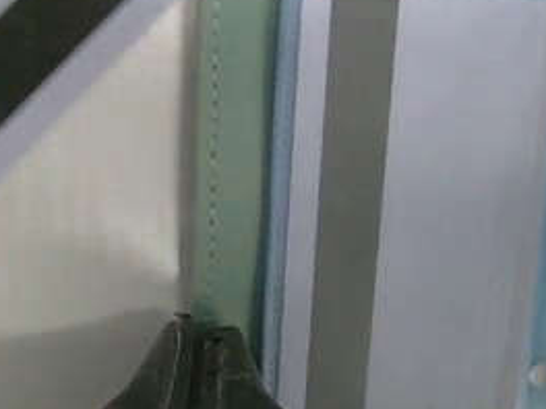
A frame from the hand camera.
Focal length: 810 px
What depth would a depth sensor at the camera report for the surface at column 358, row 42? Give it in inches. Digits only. 5.6
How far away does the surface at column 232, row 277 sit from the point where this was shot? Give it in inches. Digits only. 5.7
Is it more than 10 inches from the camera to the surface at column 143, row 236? no
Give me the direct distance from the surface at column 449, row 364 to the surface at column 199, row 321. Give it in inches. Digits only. 2.0
